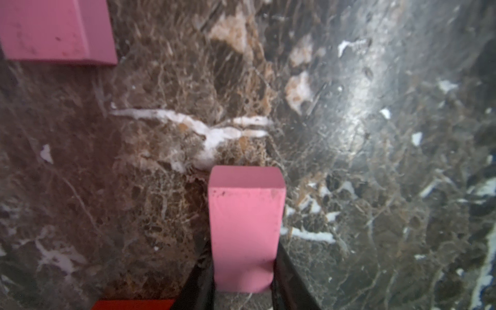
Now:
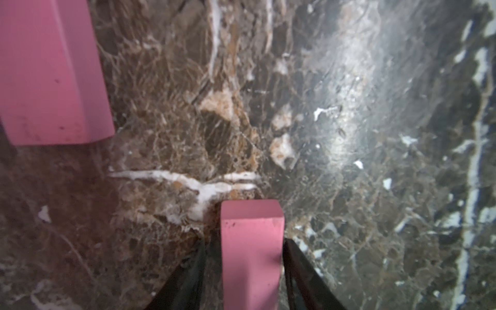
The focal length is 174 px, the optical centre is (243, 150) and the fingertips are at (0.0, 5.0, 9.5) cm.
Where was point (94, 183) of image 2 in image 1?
[96, 121]
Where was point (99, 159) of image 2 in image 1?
[101, 93]
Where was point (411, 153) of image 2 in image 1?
[449, 102]
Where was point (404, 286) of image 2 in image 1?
[424, 261]
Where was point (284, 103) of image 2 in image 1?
[305, 33]
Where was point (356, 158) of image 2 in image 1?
[383, 105]
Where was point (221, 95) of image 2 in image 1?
[234, 21]
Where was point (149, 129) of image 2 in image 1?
[154, 60]
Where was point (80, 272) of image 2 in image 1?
[83, 220]
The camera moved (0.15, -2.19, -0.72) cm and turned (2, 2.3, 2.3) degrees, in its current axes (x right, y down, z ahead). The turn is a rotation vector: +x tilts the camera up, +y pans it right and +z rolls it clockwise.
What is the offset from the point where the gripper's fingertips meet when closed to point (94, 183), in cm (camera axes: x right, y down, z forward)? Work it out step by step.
Same point in image 1: (96, 121)
Lens distortion: small
Corrected for the turn = (96, 121) rotated by (-2, -2.3, -2.3) degrees = (83, 133)
Parallax in y = 133 − 183 = -50 px
Pixels from centre = 133 − 150 = -17 px
Depth = (focal length × move down − pixels from centre × move ahead) ÷ parallax = (174 × (-2.19) − (-17) × (-0.72)) ÷ (-50) = (-381.06 − 12.24) ÷ (-50) = -393.3 ÷ (-50) = 7.9 cm
Right of the camera = (x − centre x) × depth ÷ focal length = (94 − 243) × 7.9 ÷ 174 = -6.8 cm
Down from the camera = (y − centre y) × depth ÷ focal length = (183 − 150) × 7.9 ÷ 174 = 1.5 cm
Offset = (right, down, depth) − fingertips = (-6.8, 1.5, 7.9) − (0.0, 5.0, 9.5) = (-6.8, -3.5, -1.6) cm
Is that point where the fingertips would close? no
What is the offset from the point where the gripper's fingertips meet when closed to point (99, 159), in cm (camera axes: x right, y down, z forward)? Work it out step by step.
Same point in image 1: (101, 93)
Lens distortion: small
Corrected for the turn = (101, 93) rotated by (-2, -2.3, -2.3) degrees = (88, 104)
Parallax in y = 104 − 159 = -55 px
Pixels from centre = 104 − 150 = -46 px
Depth = (focal length × move down − pixels from centre × move ahead) ÷ parallax = (174 × (-2.19) − (-46) × (-0.72)) ÷ (-55) = (-381.06 − 33.12) ÷ (-55) = -414.18 ÷ (-55) = 7.5 cm
Right of the camera = (x − centre x) × depth ÷ focal length = (99 − 243) × 7.5 ÷ 174 = -6.2 cm
Down from the camera = (y − centre y) × depth ÷ focal length = (159 − 150) × 7.5 ÷ 174 = 0.4 cm
Offset = (right, down, depth) − fingertips = (-6.2, 0.4, 7.5) − (0.0, 5.0, 9.5) = (-6.2, -4.6, -2.0) cm
Is that point where the fingertips would close? no
